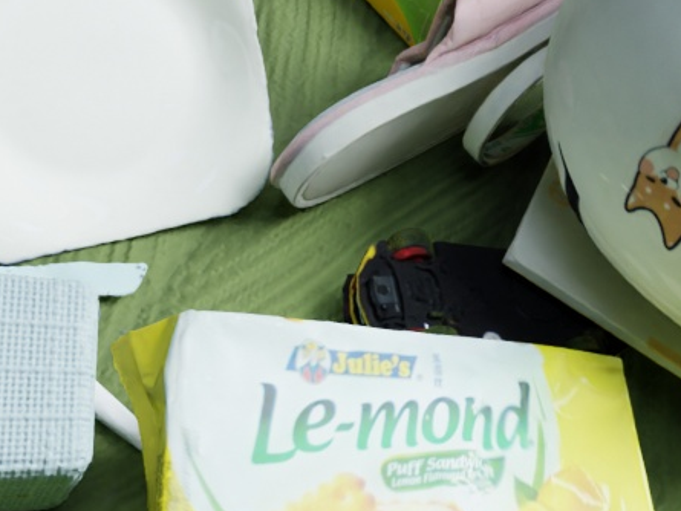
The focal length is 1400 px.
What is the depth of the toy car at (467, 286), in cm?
70.0
